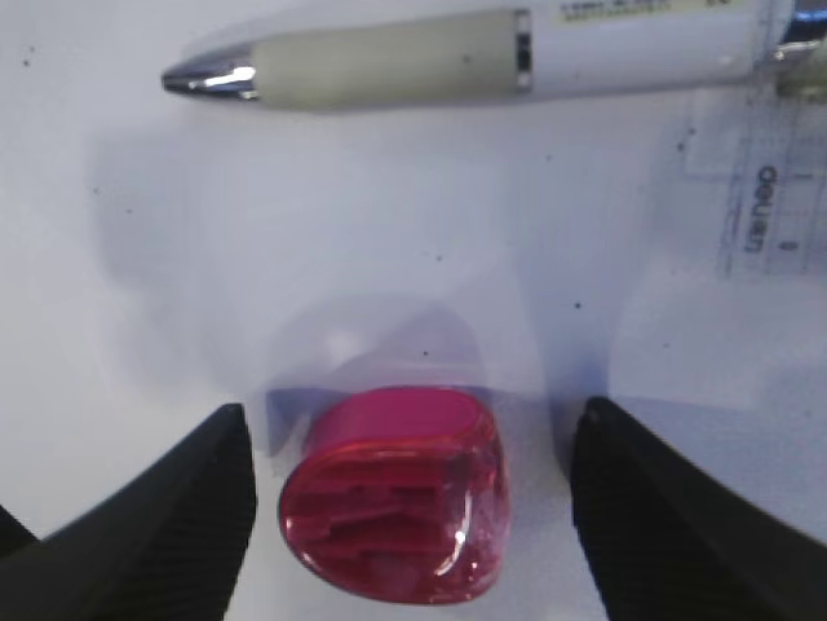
whats the distance gripper tips -> the white pen located at <491, 58>
Report lengths in inches. A rough figure will do. Tell me briefly. The fingertips are 3 in from the white pen located at <491, 58>.
How much distance separates the camera from the pink pencil sharpener located at <396, 500> (inches)? A rough figure will do. Tell me briefly. It's about 4 in away.
